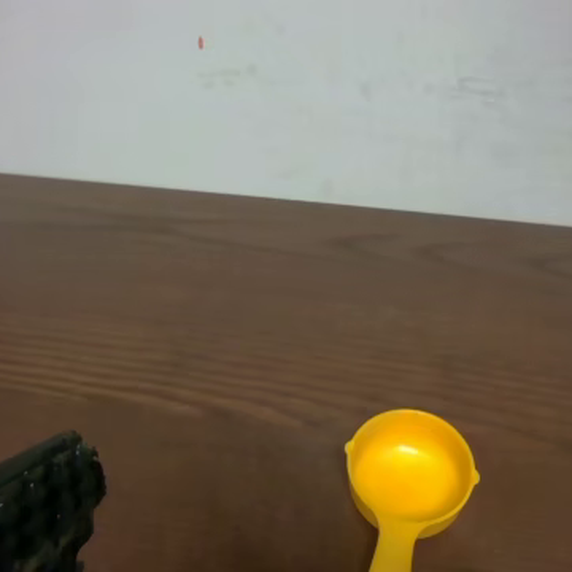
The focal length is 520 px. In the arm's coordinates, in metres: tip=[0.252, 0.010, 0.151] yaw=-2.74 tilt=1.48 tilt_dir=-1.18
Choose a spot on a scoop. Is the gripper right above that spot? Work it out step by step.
Scoop: at (409, 474)
Where the gripper would land: below the picture
Error right in the picture ≈ 0.046 m
Error up in the picture ≈ 0.127 m
Picture right, in the arm's axes = (cos(yaw), sin(yaw)) = (cos(-2.74), sin(-2.74)) = (-0.920, -0.391)
Picture up, in the arm's axes = (-sin(yaw), cos(yaw)) = (0.391, -0.920)
Move = error right · picture right + error up · picture up = 0.046 · (-0.920, -0.391) + 0.127 · (0.391, -0.920) = (0.007, -0.135) m
New position = tip + move = (0.252, 0.010) + (0.007, -0.135) = (0.259, -0.125) m
Distance to move = √(0.007² + (-0.135)²) = 0.135 m
Lined up (within 0.02 m)? 0.135 ≥ 0.02, so no
